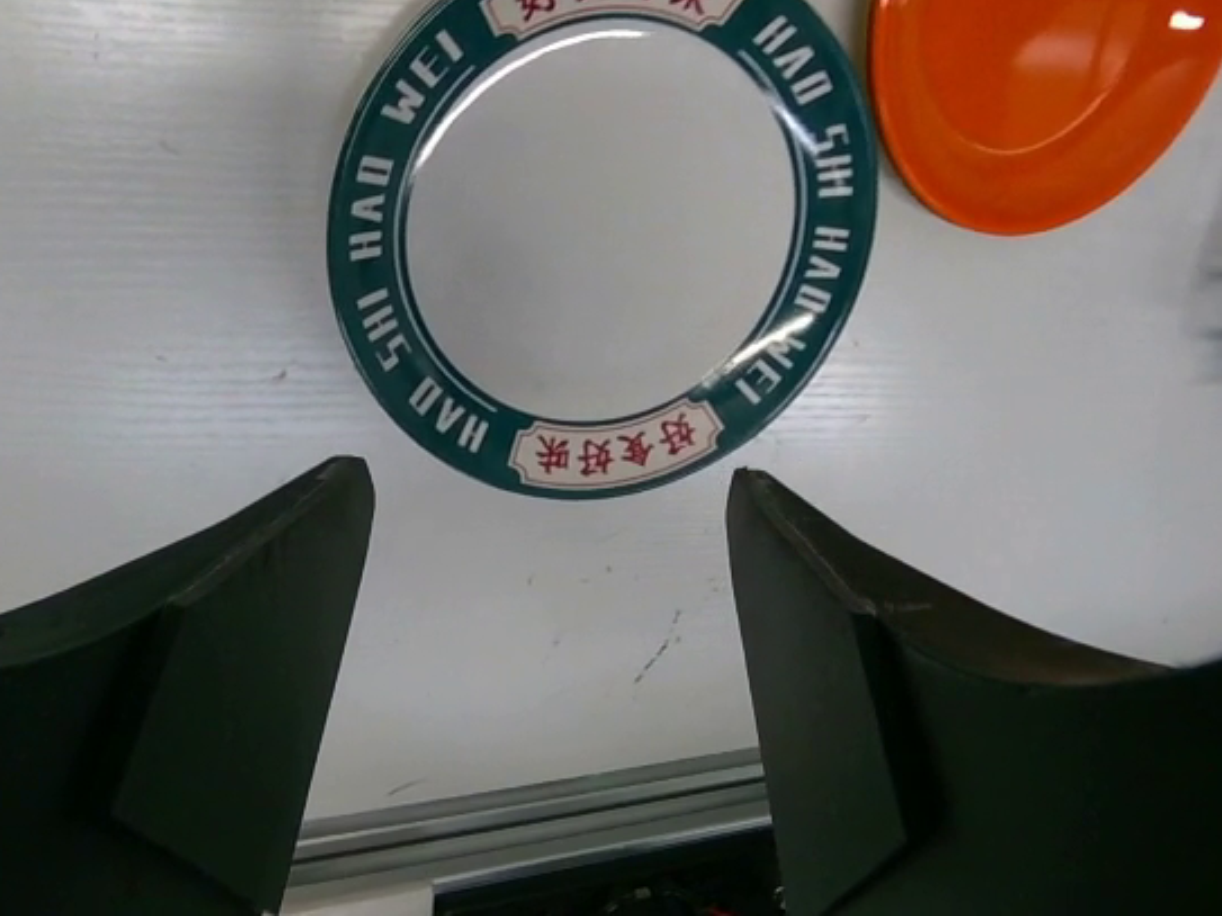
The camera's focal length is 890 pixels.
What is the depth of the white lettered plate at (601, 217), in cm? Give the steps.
Real size ≈ 17.7 cm
Opposite edges: (395, 420), (807, 8)
Apparent size = √((807 − 395)² + (420 − 8)²) = 583 px
Depth = focal length × real size / apparent size = 890 × 17.7 / 583 = 27.0 cm
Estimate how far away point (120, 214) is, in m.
0.251
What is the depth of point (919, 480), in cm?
38.8
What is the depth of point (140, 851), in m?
0.076
